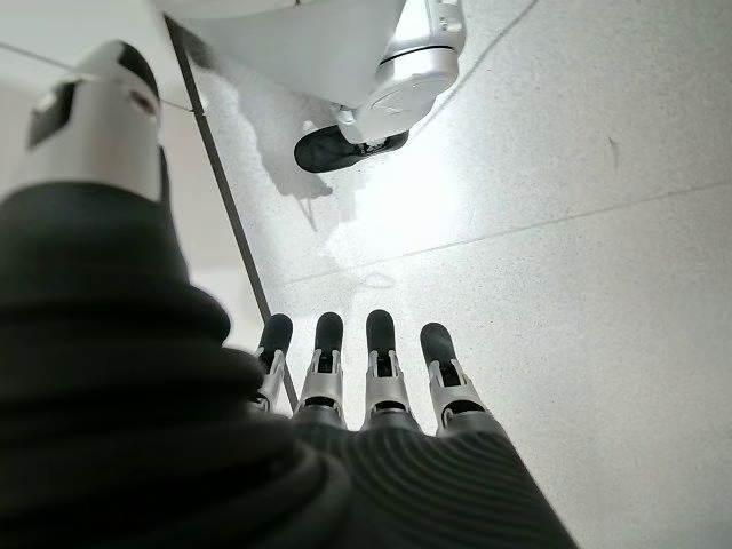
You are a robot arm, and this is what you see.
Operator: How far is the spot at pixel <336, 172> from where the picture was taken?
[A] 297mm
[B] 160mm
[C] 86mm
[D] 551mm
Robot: D
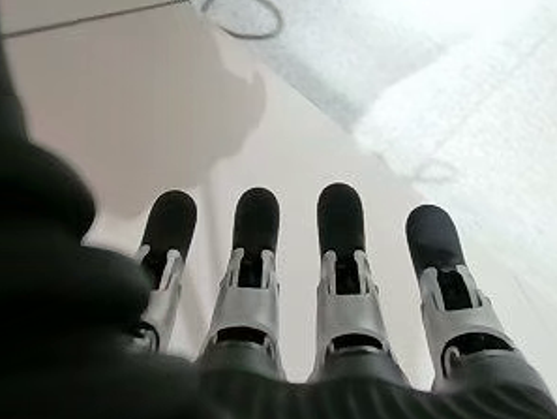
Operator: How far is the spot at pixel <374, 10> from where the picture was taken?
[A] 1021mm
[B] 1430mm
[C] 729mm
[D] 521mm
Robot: D
